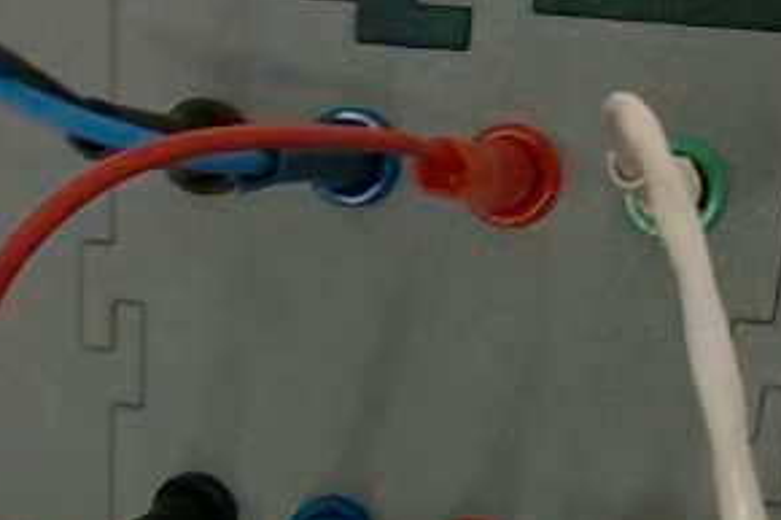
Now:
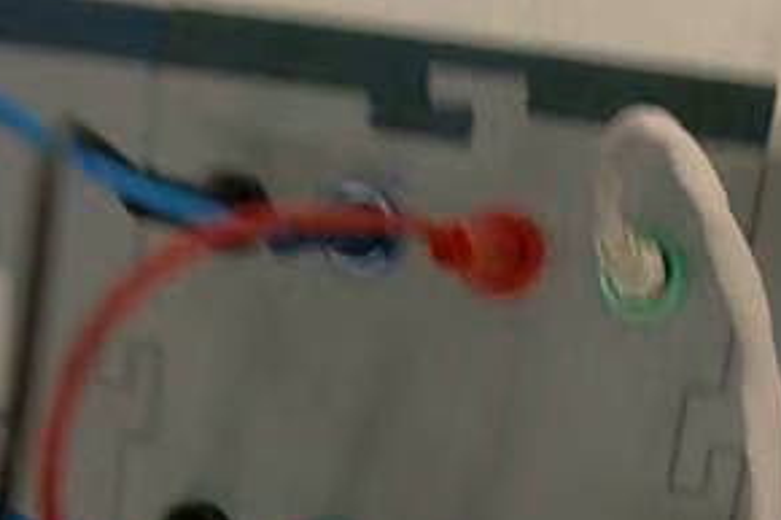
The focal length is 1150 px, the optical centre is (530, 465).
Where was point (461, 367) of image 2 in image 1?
[475, 311]
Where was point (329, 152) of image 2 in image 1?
[314, 73]
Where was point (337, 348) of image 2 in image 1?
[336, 296]
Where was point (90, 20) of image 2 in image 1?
out of view
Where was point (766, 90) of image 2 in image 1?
out of view
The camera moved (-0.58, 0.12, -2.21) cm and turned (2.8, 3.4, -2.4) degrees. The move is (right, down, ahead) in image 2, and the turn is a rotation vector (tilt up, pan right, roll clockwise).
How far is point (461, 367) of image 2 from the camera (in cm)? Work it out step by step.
Same point in image 1: (475, 311)
Lens distortion: small
Corrected for the turn = (475, 311) rotated by (-2.8, -3.4, 2.4) degrees = (412, 364)
Shift in x = 412 − 461 = -49 px
Pixels from centre = 412 − 530 = -118 px
Depth = (focal length × move right − pixels from centre × move ahead) / shift = (1150 × (-0.58) − (-118) × (-2.21)) / (-49) = (-667 − 260.78) / (-49) = -927.78 / (-49) = 18.9 cm
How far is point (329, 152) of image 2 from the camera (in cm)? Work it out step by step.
Same point in image 1: (314, 73)
Lens distortion: small
Corrected for the turn = (314, 73) rotated by (-2.8, -3.4, 2.4) degrees = (262, 120)
Shift in x = 262 − 329 = -67 px
Pixels from centre = 262 − 530 = -268 px
Depth = (focal length × move right − pixels from centre × move ahead) / shift = (1150 × (-0.58) − (-268) × (-2.21)) / (-67) = (-667 − 592.28) / (-67) = -1259.28 / (-67) = 18.8 cm
